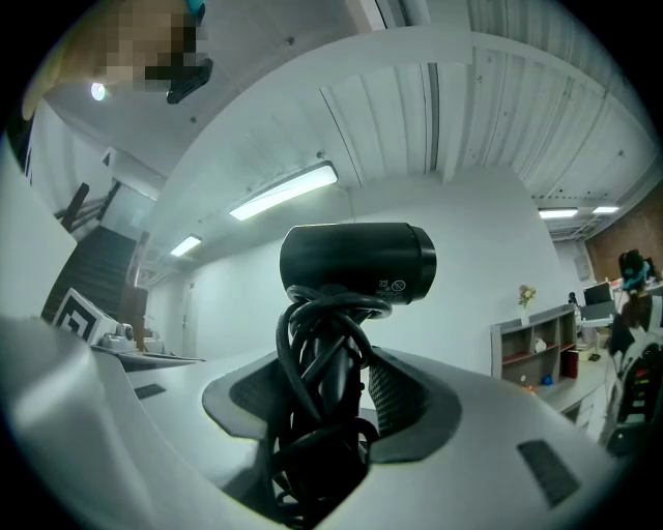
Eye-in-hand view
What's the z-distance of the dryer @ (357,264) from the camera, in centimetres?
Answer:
around 11.5 centimetres
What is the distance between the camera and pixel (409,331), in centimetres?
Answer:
around 108.3 centimetres
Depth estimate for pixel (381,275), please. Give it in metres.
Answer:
around 0.114 metres
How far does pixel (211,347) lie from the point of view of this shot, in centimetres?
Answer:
around 191.2 centimetres
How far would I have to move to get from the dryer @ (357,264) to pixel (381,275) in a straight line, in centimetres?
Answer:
around 2.0 centimetres
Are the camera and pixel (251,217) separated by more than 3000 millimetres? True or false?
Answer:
false
